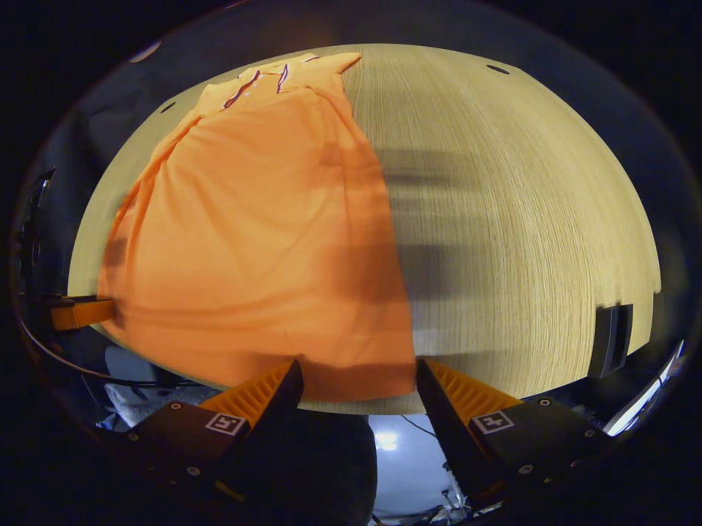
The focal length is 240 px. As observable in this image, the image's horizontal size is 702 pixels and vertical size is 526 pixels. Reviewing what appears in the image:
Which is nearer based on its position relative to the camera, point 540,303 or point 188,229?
point 540,303

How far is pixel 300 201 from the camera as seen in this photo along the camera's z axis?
169mm

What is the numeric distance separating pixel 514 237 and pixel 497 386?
0.407 ft

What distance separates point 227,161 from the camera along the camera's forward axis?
19.4cm

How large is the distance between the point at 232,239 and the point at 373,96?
23.6 cm

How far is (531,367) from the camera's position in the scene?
0.116m

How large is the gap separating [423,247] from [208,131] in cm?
30.9

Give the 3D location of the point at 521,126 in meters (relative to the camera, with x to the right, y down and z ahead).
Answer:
(0.203, -0.189, 0.176)

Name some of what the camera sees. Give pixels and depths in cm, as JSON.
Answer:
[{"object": "shirt", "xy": [251, 234], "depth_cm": 16.6}]

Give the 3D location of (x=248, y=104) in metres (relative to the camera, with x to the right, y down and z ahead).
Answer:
(-0.143, -0.250, 0.229)

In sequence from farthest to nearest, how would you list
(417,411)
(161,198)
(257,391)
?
1. (161,198)
2. (417,411)
3. (257,391)

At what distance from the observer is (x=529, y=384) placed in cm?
11.2

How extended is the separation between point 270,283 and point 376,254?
0.245 feet

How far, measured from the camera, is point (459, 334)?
0.131 meters

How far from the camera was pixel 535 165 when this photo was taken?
0.523 feet

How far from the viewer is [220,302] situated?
15.3 centimetres

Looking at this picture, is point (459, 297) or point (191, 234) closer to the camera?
point (459, 297)

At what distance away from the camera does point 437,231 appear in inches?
6.00
